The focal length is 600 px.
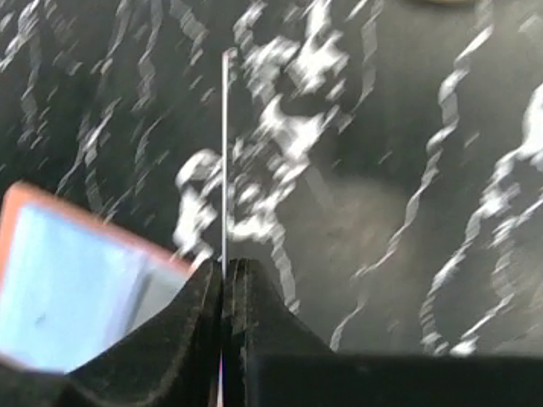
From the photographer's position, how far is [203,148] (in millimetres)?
286

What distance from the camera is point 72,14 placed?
0.950 ft

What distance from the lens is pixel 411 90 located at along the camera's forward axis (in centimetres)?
25.5

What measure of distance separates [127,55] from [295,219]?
0.113 m

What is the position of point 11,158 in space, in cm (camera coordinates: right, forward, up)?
(-14.0, 31.7, 2.4)

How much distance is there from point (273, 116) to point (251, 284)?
0.164 m

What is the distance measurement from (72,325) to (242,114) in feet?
0.488

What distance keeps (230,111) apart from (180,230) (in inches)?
2.57

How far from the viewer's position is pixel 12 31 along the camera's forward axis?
0.301 m

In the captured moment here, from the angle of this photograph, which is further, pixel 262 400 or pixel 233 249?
pixel 233 249

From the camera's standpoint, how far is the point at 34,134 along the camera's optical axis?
31.0 cm

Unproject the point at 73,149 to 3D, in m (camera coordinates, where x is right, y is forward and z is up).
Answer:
(-0.102, 0.306, 0.028)

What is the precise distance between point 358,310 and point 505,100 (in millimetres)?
114

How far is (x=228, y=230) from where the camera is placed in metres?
0.291

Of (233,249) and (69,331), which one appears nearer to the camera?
(233,249)

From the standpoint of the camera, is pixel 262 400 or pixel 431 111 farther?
pixel 431 111

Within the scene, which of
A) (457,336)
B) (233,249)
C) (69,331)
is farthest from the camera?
(69,331)

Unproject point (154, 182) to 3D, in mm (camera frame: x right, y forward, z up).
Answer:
(-58, 297, 10)

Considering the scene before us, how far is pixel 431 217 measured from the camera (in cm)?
26.4

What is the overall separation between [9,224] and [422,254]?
0.213 meters

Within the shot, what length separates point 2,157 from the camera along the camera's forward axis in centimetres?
31.9

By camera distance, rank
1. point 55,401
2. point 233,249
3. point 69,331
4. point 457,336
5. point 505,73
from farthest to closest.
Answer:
point 69,331 > point 233,249 > point 457,336 > point 505,73 > point 55,401

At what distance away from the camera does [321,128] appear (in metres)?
0.269
